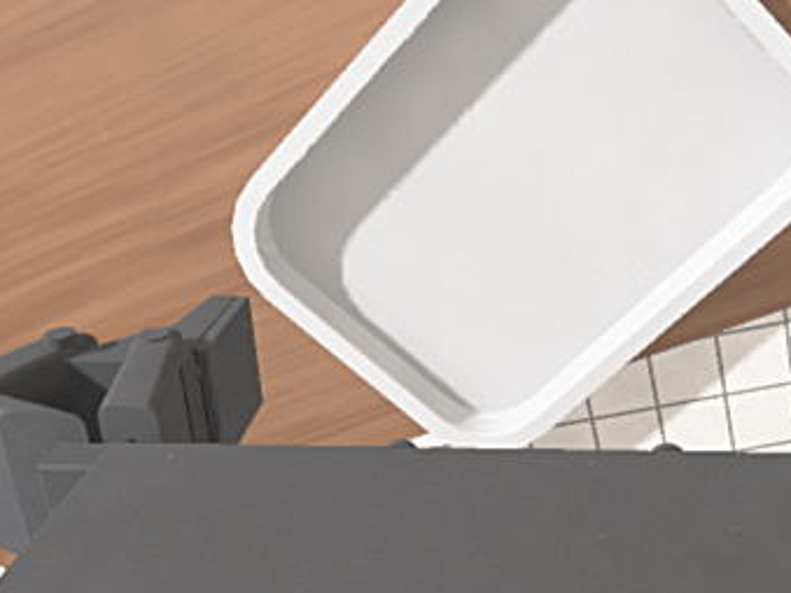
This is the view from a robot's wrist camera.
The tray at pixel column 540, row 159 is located 11.6 centimeters from the end effector's fingertips.
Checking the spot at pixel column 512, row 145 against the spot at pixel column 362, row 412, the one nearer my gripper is the spot at pixel column 512, row 145.
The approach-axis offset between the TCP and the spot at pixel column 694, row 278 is 10.0 centimeters.
